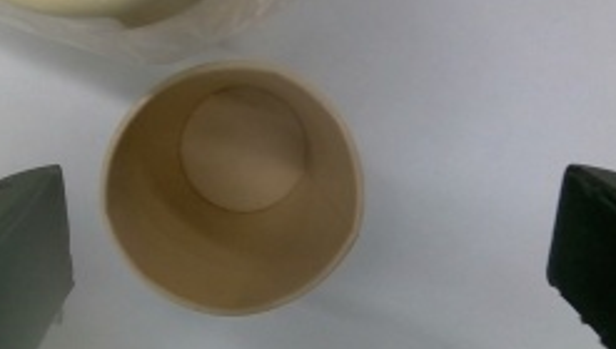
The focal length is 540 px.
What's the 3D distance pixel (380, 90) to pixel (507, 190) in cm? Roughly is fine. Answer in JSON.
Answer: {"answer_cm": 7}
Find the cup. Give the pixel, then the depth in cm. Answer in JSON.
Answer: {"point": [238, 188], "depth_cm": 23}
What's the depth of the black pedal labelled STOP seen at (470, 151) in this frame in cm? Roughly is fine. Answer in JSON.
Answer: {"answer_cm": null}
